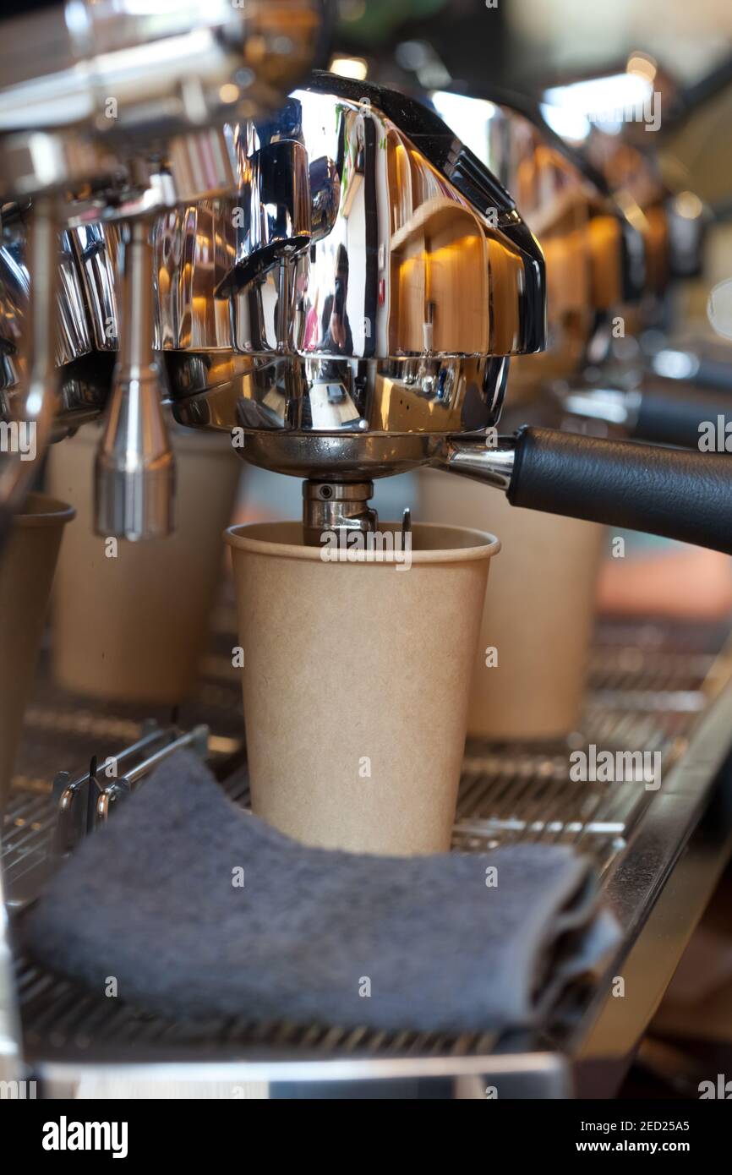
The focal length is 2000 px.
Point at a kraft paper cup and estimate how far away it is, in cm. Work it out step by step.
Position in the image: (357, 683)
Endpoints: (360, 849), (381, 526)
Size in the image = √((381 − 360)² + (849 − 526)²) = 324 px
Actual size ≈ 10.7 cm
Depth = focal length × actual size ÷ size in the image = 2000 × 10.7 ÷ 324 = 66.0 cm
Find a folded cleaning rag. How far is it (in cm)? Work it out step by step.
Position in the image: (310, 921)
Endpoints: (42, 898), (602, 949)
Size in the image = √((602 − 42)² + (949 − 898)²) = 562 px
Actual size ≈ 15.9 cm
Depth = focal length × actual size ÷ size in the image = 2000 × 15.9 ÷ 562 = 56.6 cm
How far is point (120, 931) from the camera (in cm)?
56.0
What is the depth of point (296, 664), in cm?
65.7
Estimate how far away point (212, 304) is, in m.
0.638
